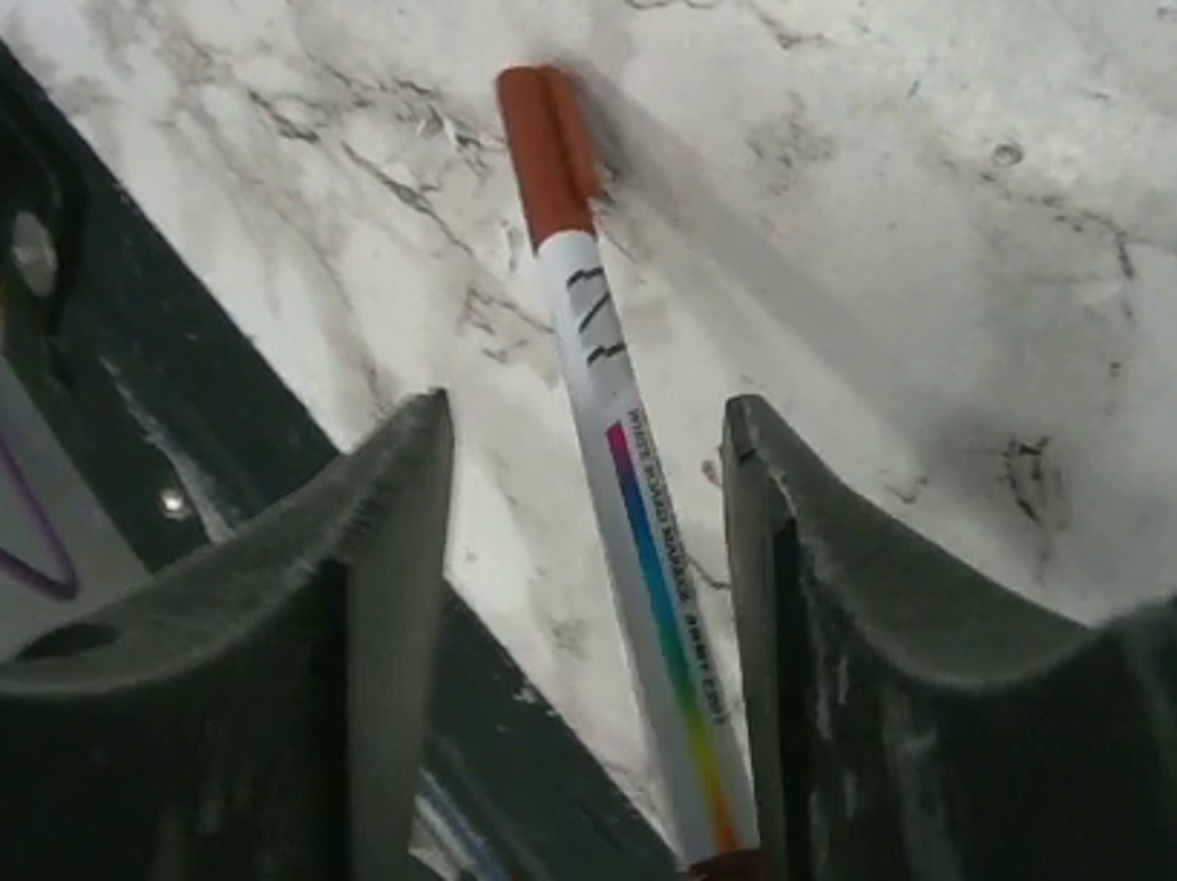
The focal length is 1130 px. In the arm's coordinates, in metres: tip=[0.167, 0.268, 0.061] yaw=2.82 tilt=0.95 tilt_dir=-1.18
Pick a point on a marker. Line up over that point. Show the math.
Marker: pixel (611, 453)
Spot straight below the gripper: (802, 345)
Gap right in the image ≈ 0.009 m (measured parallel to the ground, though from here the point appears left of the landing spot)
Gap up in the image ≈ 0.000 m
Image right, in the arm's axes = (cos(yaw), sin(yaw)) = (cos(2.82), sin(2.82)) = (-0.949, 0.316)
Image up, in the arm's axes = (-sin(yaw), cos(yaw)) = (-0.316, -0.949)
Move = gap right × image right + gap up × image up = 0.009 × (-0.949, 0.316) + 0.000 × (-0.316, -0.949) = (-0.009, 0.003) m
Goal = tip + move = (0.167, 0.268) + (-0.009, 0.003) = (0.158, 0.271) m
Distance to move = √((-0.009)² + 0.003²) = 0.009 m
Lined up to begin with (within 0.02 m)? 0.009 < 0.02, so yes
